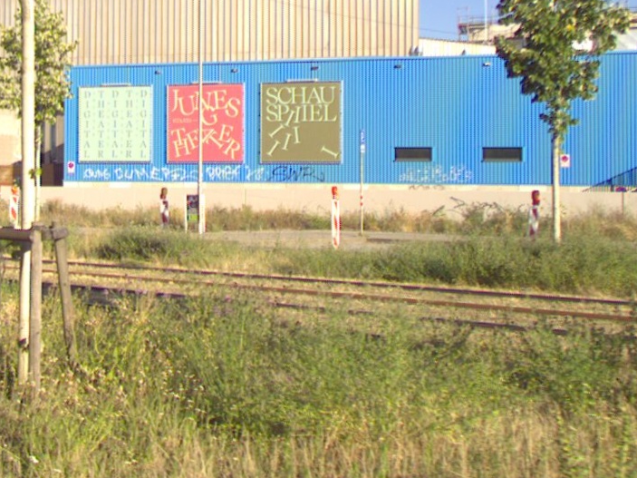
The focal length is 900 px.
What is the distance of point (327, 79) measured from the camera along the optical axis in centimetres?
5062

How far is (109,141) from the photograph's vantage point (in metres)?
51.0

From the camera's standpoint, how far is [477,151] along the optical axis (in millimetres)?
50583

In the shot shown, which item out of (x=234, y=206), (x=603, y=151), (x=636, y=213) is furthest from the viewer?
(x=603, y=151)

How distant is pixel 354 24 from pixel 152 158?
2497 centimetres

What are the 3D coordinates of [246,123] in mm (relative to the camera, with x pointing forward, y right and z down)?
(50818, -3959, -6178)

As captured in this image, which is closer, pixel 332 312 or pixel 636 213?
pixel 332 312

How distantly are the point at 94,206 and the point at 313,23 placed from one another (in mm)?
36429

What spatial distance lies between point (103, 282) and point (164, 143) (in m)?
38.5

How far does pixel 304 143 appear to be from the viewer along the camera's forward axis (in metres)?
50.7

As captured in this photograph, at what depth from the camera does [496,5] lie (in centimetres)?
1586

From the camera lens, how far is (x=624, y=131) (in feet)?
165

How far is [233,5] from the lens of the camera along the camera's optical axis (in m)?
70.0

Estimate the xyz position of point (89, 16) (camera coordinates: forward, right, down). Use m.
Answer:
(70.20, -18.09, -17.33)

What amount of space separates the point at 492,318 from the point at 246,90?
41.3 metres

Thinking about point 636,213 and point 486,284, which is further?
point 636,213

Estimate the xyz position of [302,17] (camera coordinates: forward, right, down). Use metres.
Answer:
(69.90, -1.23, -16.36)

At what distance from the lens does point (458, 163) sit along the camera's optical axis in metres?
50.6

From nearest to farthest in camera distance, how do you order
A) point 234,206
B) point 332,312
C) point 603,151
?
point 332,312, point 234,206, point 603,151

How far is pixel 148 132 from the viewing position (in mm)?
50922

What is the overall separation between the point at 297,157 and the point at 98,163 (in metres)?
11.3

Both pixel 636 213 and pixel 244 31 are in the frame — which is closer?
pixel 636 213

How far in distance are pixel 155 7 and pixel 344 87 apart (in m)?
25.9
